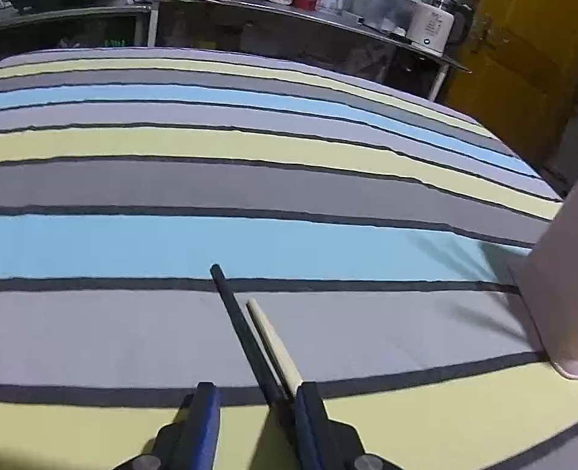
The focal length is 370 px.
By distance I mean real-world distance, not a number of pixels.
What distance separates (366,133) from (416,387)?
25.6 cm

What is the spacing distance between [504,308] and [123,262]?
22.1 centimetres

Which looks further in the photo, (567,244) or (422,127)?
(422,127)

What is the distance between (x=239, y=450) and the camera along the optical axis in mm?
109

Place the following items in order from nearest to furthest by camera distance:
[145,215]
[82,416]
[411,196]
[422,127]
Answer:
[82,416] < [145,215] < [411,196] < [422,127]

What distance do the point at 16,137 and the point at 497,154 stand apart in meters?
0.563

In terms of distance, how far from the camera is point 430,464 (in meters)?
0.119

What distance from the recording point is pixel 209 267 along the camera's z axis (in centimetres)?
16.7

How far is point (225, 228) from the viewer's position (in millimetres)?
190

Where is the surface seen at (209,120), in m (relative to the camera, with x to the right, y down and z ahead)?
(-0.061, -0.093, 0.284)

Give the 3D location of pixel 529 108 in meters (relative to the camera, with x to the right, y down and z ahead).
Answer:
(1.218, -0.695, 1.531)

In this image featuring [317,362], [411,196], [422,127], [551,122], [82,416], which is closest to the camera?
[82,416]

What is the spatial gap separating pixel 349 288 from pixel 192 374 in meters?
0.088

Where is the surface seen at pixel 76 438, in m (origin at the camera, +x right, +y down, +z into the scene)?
(-0.071, 0.065, 0.095)

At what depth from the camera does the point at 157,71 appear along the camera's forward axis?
36.3 cm

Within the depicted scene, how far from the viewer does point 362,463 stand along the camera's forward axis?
0.072m

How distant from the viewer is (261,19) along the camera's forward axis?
1313 mm

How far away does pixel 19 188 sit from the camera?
0.579ft

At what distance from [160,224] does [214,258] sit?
35mm

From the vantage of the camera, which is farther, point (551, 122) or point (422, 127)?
point (551, 122)

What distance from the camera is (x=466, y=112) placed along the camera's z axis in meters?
1.485

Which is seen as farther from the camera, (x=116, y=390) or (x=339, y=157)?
(x=339, y=157)

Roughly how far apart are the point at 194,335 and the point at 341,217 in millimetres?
120
